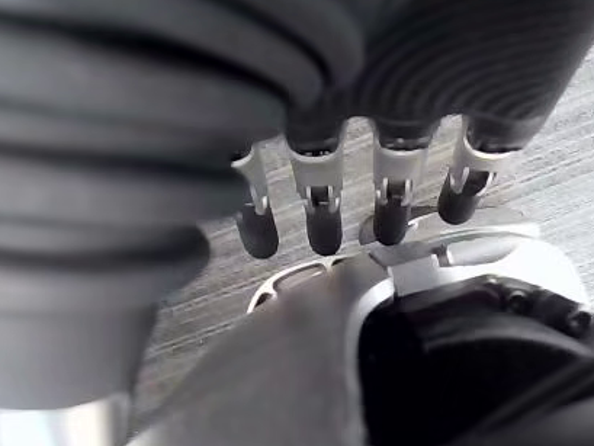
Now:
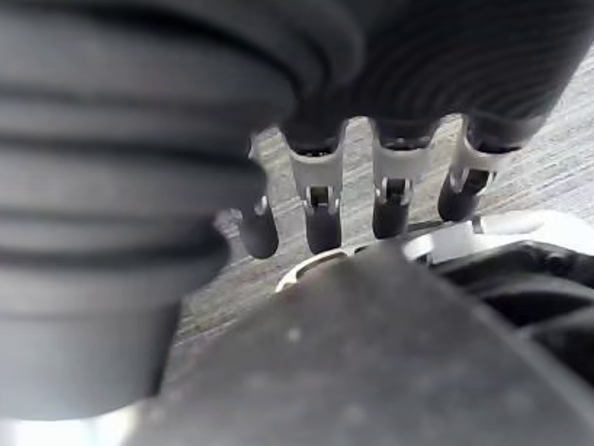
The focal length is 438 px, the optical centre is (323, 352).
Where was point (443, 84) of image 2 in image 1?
on the gripper
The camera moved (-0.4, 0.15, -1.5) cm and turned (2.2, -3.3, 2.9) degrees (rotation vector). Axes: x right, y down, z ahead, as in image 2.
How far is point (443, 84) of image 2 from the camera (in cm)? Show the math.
Match in image 1: it moves with the camera, so can't triangulate
Depth ≈ 6.7 cm
